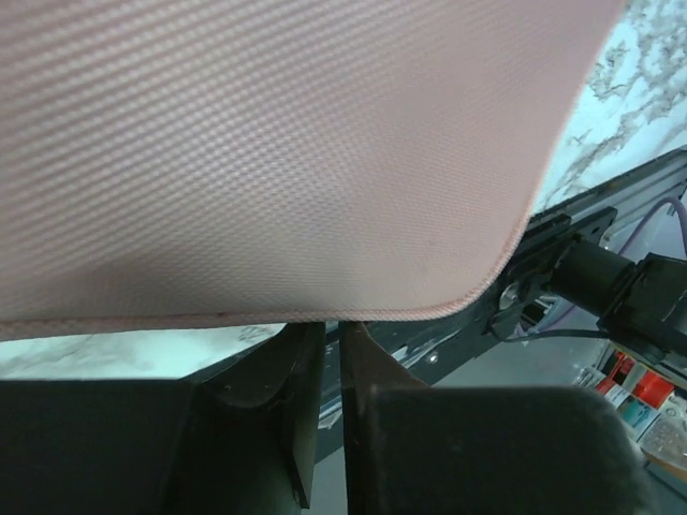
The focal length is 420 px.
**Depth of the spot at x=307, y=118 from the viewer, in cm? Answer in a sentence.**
The distance between the camera and the spot at x=307, y=118 comes out to 9 cm.

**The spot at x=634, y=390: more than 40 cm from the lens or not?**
Yep.

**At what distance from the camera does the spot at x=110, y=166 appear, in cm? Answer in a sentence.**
The spot at x=110, y=166 appears at a camera distance of 8 cm.

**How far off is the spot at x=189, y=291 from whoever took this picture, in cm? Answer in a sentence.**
The spot at x=189, y=291 has a depth from the camera of 10 cm.

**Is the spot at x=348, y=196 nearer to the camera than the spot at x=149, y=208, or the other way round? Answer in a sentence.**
Between the spot at x=149, y=208 and the spot at x=348, y=196, the lens is nearest to the spot at x=149, y=208.

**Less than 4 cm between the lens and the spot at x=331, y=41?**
Nope.

